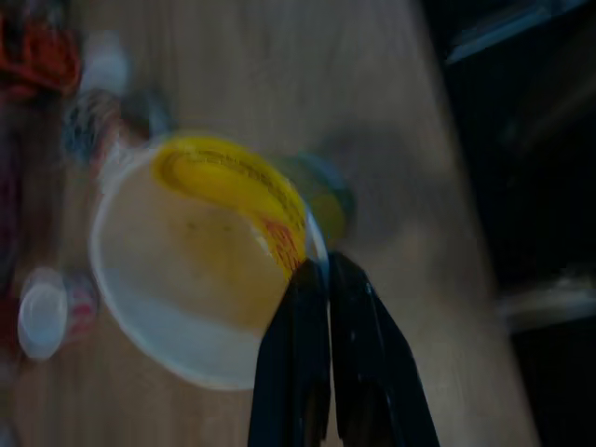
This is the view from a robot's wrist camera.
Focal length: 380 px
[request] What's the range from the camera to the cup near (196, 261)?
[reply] around 155 mm
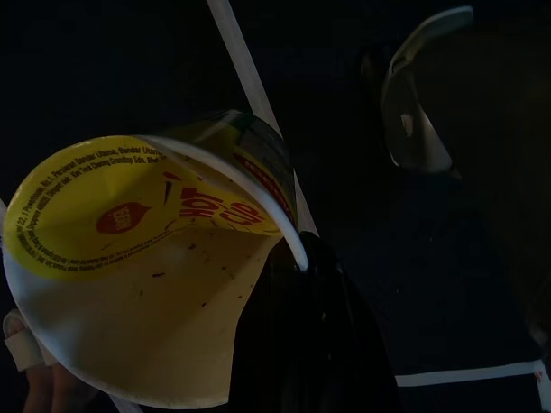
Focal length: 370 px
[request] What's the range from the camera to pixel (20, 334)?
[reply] around 806 mm
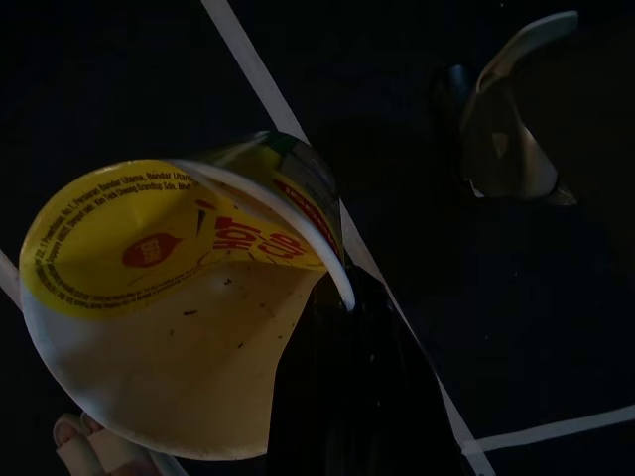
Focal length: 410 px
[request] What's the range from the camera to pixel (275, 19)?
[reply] around 546 mm
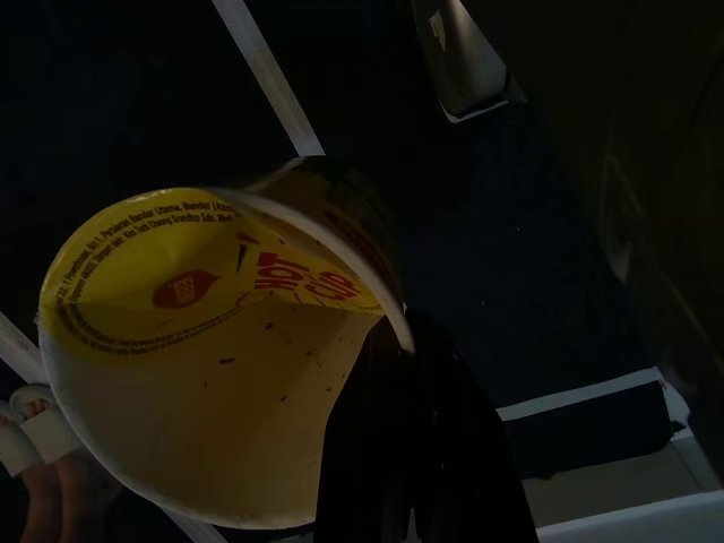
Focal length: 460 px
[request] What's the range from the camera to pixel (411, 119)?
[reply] around 495 mm
